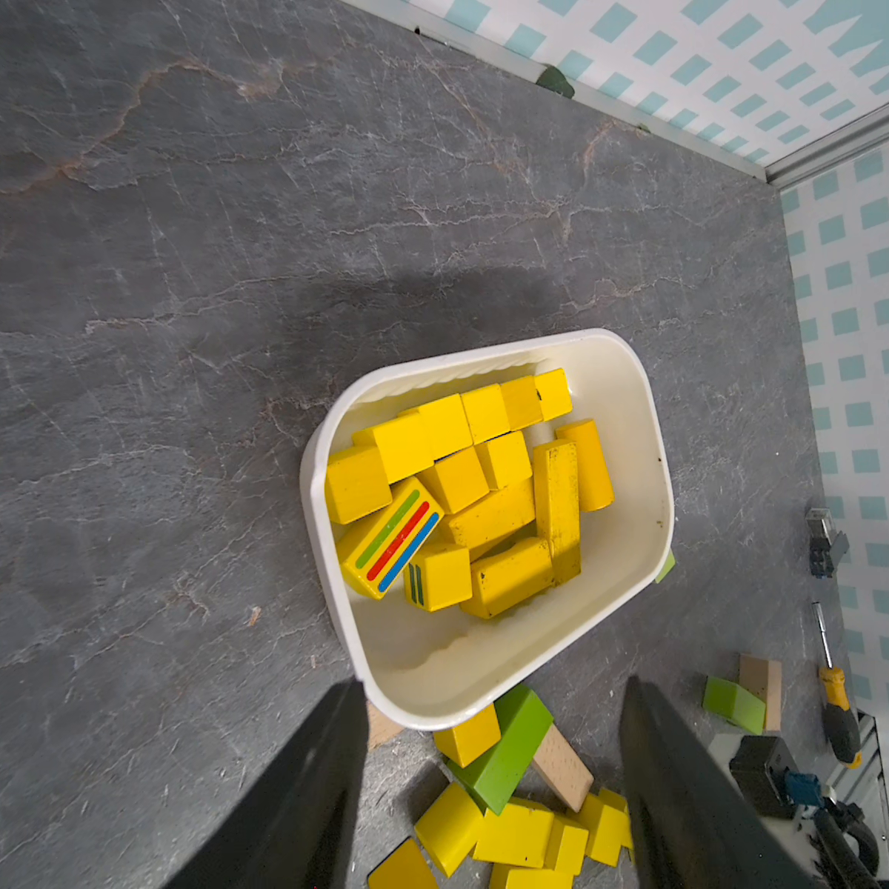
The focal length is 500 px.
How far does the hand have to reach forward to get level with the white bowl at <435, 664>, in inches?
Along the gripper's pointing direction, the white bowl at <435, 664> lies ahead of the fingertips by 5.1 inches.
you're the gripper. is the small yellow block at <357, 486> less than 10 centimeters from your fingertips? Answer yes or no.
No.
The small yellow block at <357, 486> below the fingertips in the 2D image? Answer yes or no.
No.
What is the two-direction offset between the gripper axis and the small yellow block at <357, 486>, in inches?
In the gripper's own frame, pointing the fingers straight at the small yellow block at <357, 486> calls for a shift of 2.6 inches to the left and 1.9 inches down.
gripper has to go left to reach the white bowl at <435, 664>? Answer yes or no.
Yes.
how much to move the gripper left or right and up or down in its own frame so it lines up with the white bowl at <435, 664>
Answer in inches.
To line the gripper up with the white bowl at <435, 664> in its own frame, it should move 1.2 inches to the left and 5.7 inches down.
